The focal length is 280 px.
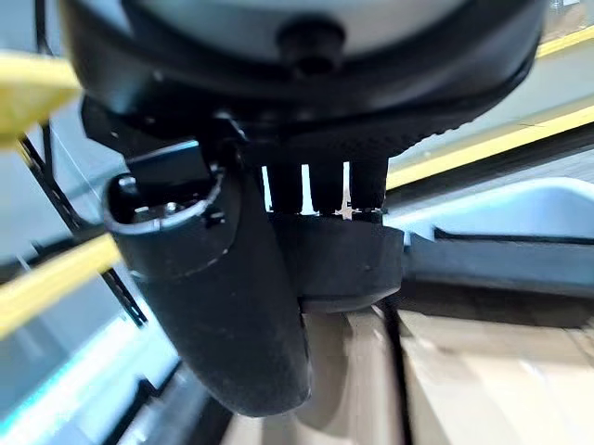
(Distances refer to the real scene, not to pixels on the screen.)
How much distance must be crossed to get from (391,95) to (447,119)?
0.019 m

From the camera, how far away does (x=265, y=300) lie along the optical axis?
0.282 ft

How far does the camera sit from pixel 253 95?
0.199ft

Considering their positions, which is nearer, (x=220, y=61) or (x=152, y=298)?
(x=220, y=61)

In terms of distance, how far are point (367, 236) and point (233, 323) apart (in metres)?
0.068

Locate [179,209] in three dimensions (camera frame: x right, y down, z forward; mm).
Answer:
(-29, -6, 71)

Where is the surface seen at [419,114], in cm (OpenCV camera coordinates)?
(3.0, -2.8, 6.8)

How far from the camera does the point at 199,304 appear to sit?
0.079m

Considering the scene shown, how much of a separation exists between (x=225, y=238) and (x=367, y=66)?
0.052 m

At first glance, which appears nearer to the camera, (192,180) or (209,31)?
(209,31)

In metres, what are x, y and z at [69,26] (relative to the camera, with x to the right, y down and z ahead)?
(-0.040, -0.036, 0.049)

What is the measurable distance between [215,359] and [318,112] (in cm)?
8.1

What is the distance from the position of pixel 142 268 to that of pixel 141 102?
4.0cm

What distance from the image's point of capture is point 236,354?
9.1 cm

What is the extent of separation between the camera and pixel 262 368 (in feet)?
0.310

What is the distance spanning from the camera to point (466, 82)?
2.48 inches

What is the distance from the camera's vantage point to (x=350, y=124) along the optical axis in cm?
7.1

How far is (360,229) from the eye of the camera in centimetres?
12.2

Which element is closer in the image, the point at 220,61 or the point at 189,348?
the point at 220,61

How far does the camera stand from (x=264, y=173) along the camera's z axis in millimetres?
142

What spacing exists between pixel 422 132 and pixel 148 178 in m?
0.072
